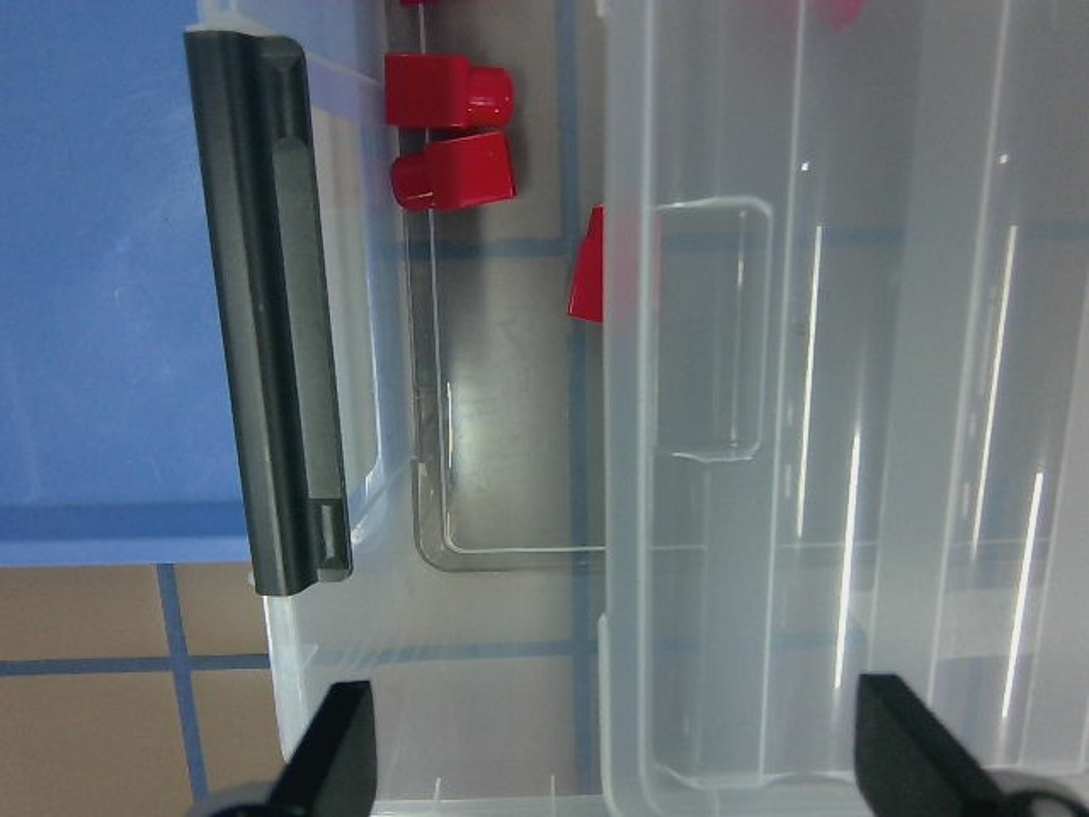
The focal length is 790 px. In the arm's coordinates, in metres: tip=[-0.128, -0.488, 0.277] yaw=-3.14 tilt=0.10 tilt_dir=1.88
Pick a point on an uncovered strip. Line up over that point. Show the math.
Uncovered strip: pixel (511, 409)
Spot straight below the gripper: (559, 411)
Offset right in the picture ~ -0.026 m
Offset up in the picture ~ 0.002 m
Picture right, in the arm's axes = (cos(yaw), sin(yaw)) = (cos(-3.14), sin(-3.14)) = (-1.000, -0.002)
Picture up, in the arm's axes = (-sin(yaw), cos(yaw)) = (0.002, -1.000)
Move = offset right * picture right + offset up * picture up = -0.026 * (-1.000, -0.002) + 0.002 * (0.002, -1.000) = (0.026, -0.002) m
Target = tip + move = (-0.128, -0.488) + (0.026, -0.002) = (-0.102, -0.490) m
Distance to move = sqrt(0.026**2 + (-0.002)**2) = 0.026 m
Lined up before the move (within 0.02 m)? 0.026 >= 0.02, so no
